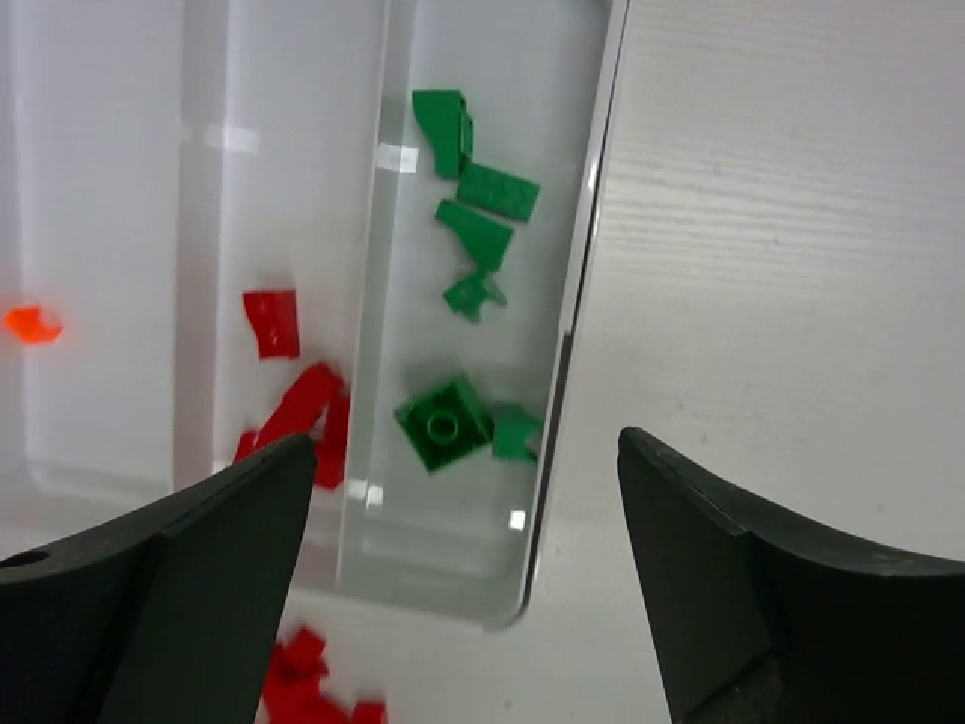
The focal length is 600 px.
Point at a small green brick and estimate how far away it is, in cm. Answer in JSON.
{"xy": [490, 189], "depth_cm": 24.0}
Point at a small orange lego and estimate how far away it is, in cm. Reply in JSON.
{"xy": [32, 323], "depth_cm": 27.9}
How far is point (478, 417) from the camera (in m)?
0.25
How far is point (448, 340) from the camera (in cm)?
26.6
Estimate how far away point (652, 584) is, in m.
0.12
